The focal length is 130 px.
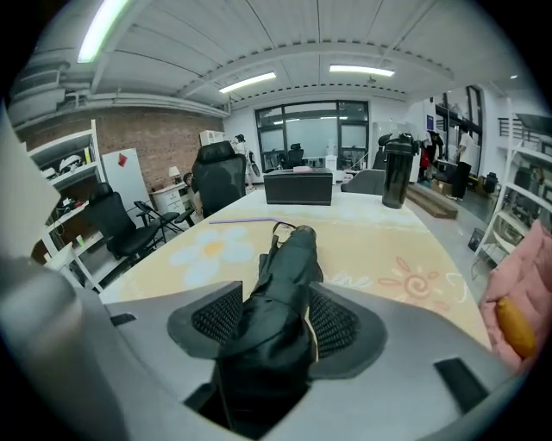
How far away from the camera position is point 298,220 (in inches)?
12.56

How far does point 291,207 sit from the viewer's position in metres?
0.397

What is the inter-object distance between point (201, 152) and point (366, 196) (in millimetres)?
1297

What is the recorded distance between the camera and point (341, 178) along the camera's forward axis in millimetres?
3670

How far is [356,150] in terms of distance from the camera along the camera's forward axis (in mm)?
3408

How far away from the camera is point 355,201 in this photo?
14.95 inches

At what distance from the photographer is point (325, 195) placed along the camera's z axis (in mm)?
362

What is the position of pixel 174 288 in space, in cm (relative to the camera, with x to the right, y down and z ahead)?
(-15.7, 10.8, 16.1)

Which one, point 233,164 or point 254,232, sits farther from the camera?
point 233,164

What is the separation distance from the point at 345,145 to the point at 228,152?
12.779ft

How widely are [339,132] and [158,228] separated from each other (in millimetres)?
4840

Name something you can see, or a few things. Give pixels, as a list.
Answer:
- folded umbrella (291, 251)

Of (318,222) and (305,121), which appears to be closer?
(318,222)

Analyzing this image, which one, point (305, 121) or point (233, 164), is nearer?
point (233, 164)

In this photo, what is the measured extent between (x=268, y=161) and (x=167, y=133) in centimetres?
312.5

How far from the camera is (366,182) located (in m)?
0.952

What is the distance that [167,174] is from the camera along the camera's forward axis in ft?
7.708

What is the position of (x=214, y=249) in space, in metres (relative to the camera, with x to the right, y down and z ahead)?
(-0.122, 0.060, 0.246)
